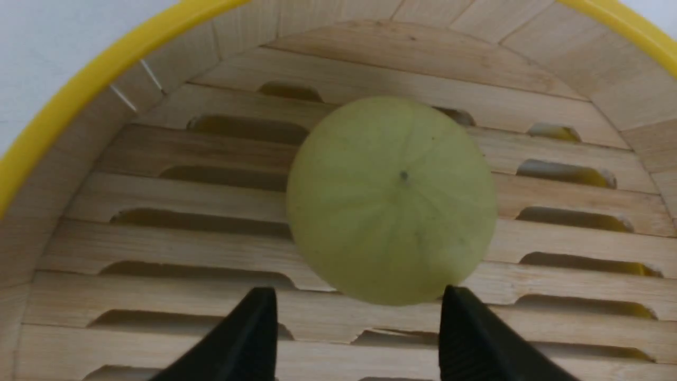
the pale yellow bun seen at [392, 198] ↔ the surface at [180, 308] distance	7.2 centimeters
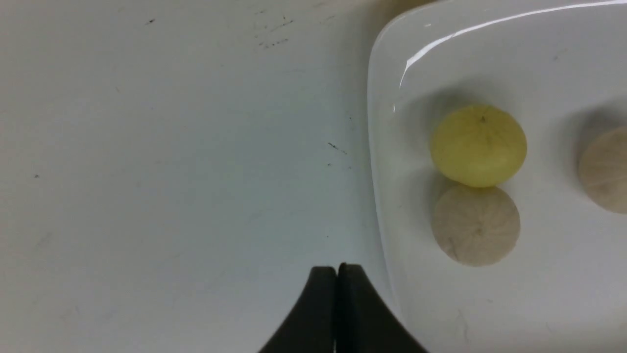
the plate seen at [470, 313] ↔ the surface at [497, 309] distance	1.8 centimeters
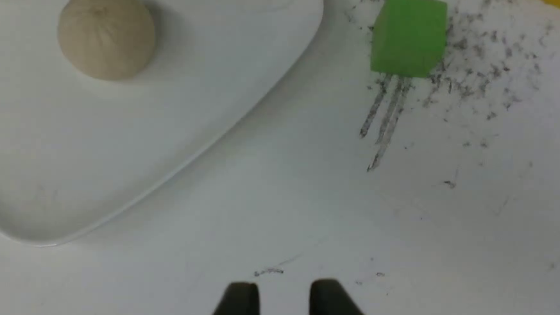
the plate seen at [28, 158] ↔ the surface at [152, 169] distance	6.9 centimeters
